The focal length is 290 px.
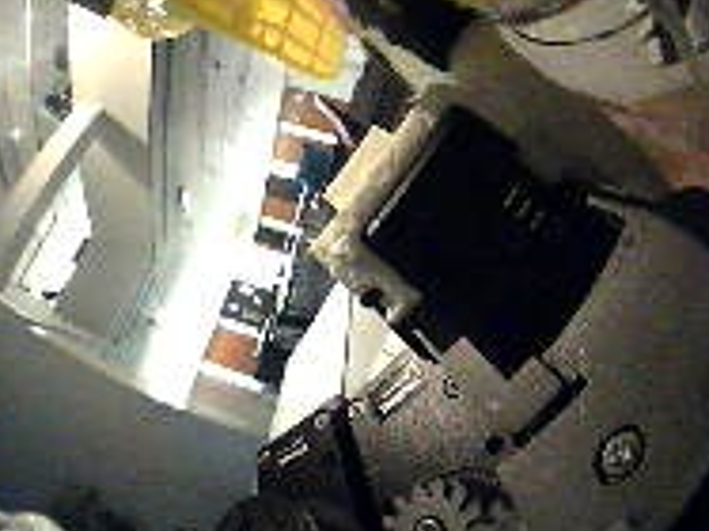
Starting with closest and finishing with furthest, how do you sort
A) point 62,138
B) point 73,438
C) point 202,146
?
point 73,438 → point 62,138 → point 202,146

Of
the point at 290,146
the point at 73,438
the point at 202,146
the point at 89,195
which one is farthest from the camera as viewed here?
the point at 290,146

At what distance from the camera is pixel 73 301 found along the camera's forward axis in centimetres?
304.0

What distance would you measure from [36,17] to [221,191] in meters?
4.553

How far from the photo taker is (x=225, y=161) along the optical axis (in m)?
5.080

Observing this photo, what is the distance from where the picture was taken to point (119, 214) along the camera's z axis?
3.115 metres

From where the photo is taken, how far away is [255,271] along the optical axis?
572.7cm

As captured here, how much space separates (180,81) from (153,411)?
3715mm

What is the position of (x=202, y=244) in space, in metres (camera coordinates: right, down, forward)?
(-3.075, -0.355, 5.428)

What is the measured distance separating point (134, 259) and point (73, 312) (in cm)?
130.7

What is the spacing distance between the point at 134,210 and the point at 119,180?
479 millimetres

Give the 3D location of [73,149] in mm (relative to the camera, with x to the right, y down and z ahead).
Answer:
(-3121, -1228, 2069)

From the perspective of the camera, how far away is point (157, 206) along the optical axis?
333.4cm

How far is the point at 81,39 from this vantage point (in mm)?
1694

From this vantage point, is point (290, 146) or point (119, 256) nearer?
point (119, 256)

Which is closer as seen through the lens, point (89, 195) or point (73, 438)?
point (73, 438)

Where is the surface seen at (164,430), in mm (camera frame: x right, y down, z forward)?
(-1257, 1307, 1724)

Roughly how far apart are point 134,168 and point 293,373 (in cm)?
329.9

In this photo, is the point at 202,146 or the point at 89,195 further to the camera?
the point at 202,146

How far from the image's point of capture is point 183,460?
1.694 metres

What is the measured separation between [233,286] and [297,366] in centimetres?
487.0

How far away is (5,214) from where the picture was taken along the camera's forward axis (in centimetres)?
157.4

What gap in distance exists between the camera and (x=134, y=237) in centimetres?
332.7
